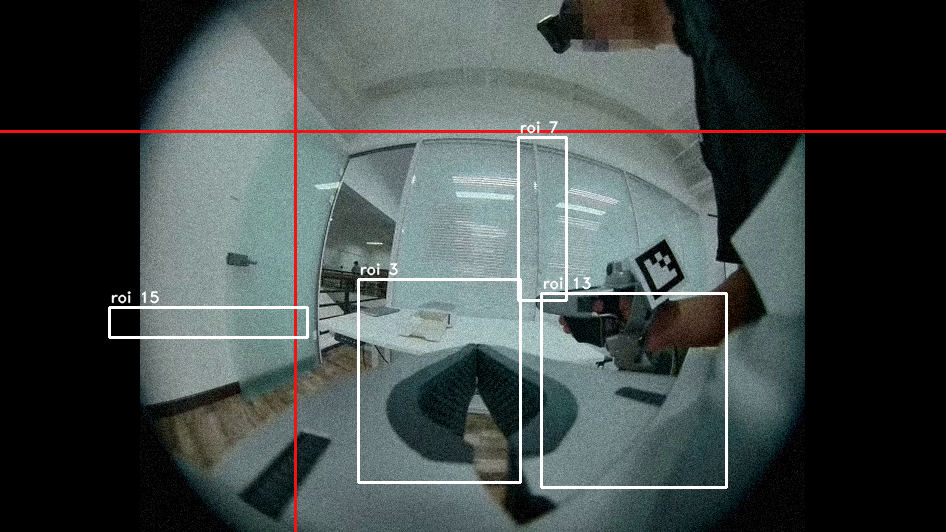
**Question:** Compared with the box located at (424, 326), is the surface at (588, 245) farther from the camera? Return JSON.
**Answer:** {"value": true}

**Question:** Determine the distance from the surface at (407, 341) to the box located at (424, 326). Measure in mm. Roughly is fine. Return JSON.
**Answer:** {"value_mm": 86}

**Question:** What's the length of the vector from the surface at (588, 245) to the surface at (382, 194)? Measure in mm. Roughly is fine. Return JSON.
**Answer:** {"value_mm": 2882}

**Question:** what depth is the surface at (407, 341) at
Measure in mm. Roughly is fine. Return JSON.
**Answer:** {"value_mm": 518}

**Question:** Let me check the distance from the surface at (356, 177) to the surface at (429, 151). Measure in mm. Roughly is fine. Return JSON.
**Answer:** {"value_mm": 1233}

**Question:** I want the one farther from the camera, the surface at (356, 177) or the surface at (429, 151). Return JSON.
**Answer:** {"value": "surface at (356, 177)"}

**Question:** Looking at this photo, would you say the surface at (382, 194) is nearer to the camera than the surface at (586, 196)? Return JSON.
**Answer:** {"value": false}

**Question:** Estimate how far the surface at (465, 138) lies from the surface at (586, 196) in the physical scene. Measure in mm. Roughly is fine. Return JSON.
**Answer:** {"value_mm": 1160}

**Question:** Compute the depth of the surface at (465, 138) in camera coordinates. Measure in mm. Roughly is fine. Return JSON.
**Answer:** {"value_mm": 1167}

